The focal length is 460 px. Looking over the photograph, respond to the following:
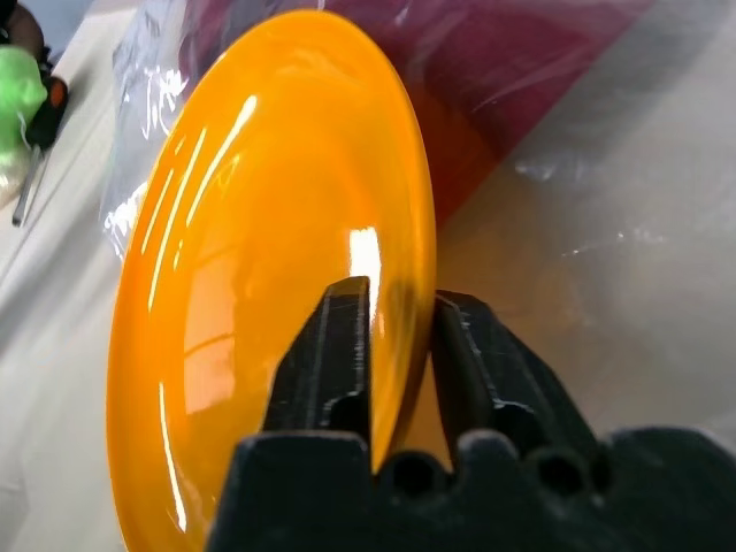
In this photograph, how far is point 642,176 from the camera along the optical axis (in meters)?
0.123

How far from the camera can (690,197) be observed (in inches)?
4.53

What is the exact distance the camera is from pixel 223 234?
208 mm

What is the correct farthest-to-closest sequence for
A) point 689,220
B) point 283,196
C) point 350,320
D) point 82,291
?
1. point 82,291
2. point 283,196
3. point 689,220
4. point 350,320

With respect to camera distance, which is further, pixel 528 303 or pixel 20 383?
pixel 20 383

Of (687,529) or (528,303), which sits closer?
(687,529)

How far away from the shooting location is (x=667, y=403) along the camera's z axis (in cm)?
10.3

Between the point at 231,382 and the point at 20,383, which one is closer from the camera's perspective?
the point at 231,382

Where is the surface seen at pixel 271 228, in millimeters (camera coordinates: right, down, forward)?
(-37, -19, 184)

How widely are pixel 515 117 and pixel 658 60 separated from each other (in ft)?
0.136

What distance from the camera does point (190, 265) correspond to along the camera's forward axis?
0.716ft

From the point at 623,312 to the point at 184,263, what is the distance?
186 mm

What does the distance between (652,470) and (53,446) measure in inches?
11.51

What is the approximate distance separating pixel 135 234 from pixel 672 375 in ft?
0.727

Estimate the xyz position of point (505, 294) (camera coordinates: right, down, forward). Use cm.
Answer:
(4.1, 0.5, 13.2)

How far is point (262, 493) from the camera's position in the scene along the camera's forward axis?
0.053m

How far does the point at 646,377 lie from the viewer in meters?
0.107

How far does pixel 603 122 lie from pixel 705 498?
11.5 centimetres

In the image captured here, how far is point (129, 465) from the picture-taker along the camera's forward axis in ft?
0.625

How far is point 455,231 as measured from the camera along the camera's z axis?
0.146m

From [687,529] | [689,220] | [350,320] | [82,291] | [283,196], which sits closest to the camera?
[687,529]

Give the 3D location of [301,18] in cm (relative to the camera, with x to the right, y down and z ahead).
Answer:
(-2.1, -8.8, 15.5)
